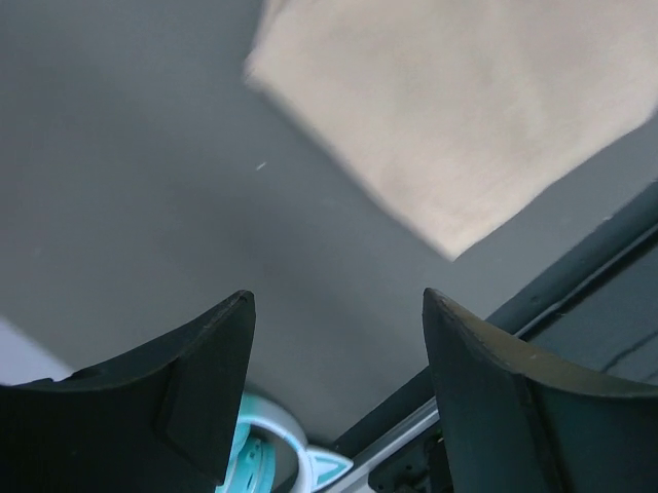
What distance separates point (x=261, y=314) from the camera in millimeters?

About 372 mm.

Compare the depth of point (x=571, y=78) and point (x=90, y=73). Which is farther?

Point (x=90, y=73) is farther.

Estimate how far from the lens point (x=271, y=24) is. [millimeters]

I'd say 291 mm.

